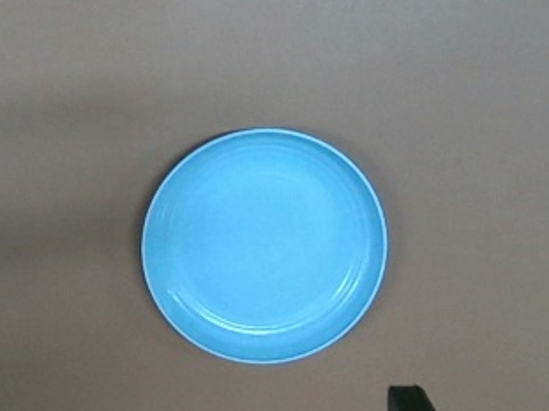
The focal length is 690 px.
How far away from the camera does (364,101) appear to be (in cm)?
55.3

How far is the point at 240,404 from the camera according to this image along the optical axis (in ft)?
2.012

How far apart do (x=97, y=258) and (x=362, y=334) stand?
23.5cm

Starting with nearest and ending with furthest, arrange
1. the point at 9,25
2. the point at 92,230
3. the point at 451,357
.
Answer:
the point at 9,25
the point at 92,230
the point at 451,357

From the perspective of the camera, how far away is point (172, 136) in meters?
0.546

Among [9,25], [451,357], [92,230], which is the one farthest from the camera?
[451,357]

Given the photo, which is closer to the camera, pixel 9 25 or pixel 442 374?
pixel 9 25

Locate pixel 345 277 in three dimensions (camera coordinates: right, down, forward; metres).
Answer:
(0.058, 0.059, 0.581)

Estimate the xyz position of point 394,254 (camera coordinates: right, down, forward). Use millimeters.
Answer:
(100, 41, 589)

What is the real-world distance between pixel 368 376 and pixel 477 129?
0.233 metres

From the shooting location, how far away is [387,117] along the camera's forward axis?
55.8 cm

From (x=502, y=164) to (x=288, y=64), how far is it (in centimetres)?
19.7

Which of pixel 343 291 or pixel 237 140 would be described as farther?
pixel 343 291

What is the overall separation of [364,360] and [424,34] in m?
0.283

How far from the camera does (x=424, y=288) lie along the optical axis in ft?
1.966

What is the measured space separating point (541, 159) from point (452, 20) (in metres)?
0.140

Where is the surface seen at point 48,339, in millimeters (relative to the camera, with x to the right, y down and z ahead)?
(-193, 114, 582)

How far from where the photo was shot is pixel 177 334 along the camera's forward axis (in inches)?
23.26

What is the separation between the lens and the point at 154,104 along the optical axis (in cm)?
53.9

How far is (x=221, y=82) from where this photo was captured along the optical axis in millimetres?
539

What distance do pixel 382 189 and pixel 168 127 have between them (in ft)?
0.600

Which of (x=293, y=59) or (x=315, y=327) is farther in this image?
(x=315, y=327)

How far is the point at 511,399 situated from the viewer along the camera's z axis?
634 millimetres
